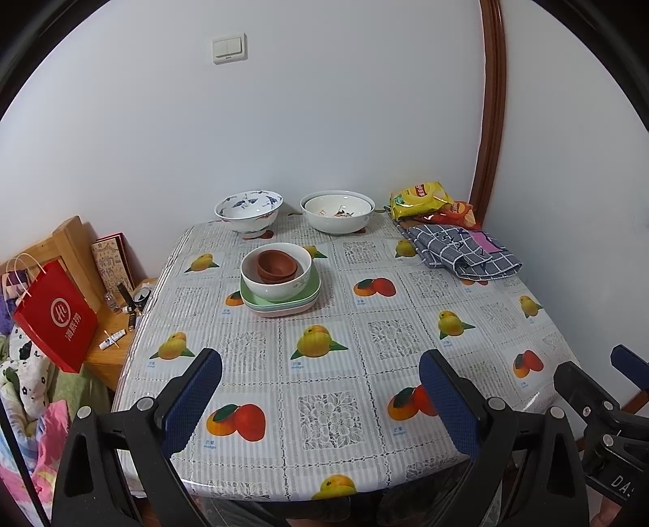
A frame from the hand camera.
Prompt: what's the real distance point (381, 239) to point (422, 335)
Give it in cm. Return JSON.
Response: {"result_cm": 29}

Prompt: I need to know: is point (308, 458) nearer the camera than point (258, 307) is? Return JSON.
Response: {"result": true}

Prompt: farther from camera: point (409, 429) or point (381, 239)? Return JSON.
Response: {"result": "point (381, 239)"}

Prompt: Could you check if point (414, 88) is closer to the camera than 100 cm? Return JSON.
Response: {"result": true}

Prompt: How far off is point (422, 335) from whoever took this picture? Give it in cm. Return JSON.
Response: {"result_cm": 39}

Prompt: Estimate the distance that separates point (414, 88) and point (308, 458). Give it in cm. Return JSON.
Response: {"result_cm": 88}

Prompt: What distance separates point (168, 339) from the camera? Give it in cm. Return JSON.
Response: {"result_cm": 38}

